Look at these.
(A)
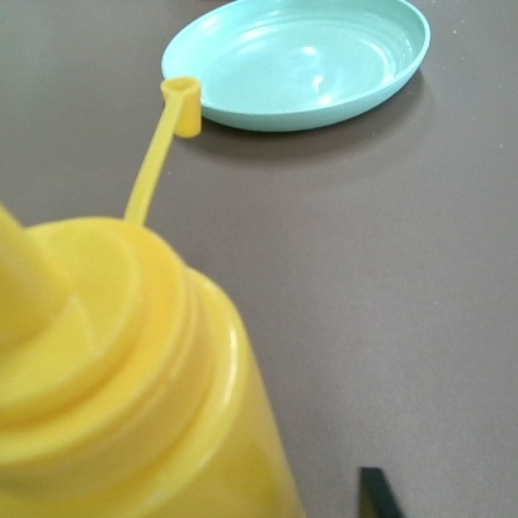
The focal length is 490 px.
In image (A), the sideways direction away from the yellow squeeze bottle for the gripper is right.
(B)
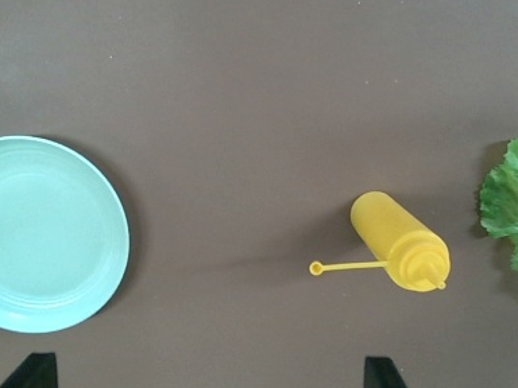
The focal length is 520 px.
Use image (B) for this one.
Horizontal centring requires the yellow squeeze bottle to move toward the left.
